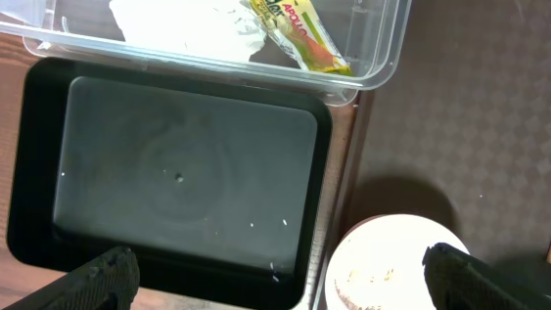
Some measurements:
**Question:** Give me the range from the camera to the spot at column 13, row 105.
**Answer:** 12.8 inches

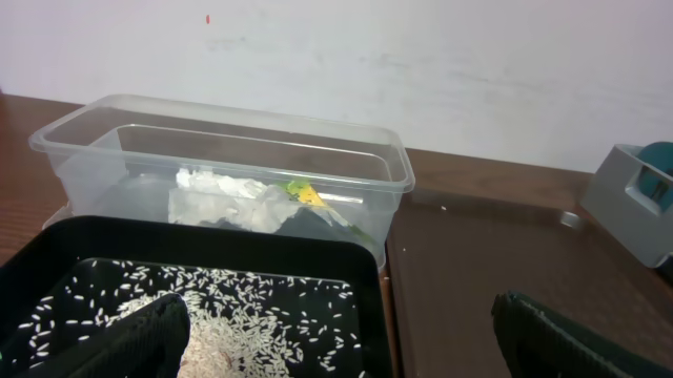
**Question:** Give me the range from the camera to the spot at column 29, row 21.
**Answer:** 20.7 inches

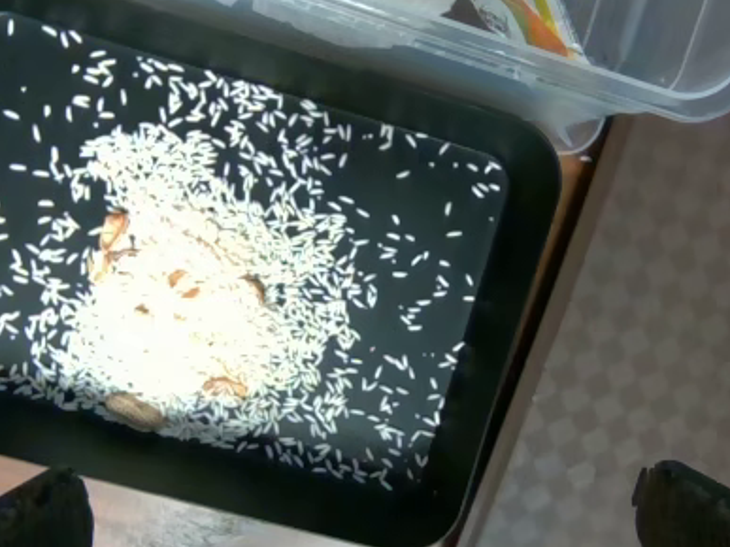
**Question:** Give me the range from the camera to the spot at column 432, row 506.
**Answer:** 11.0 inches

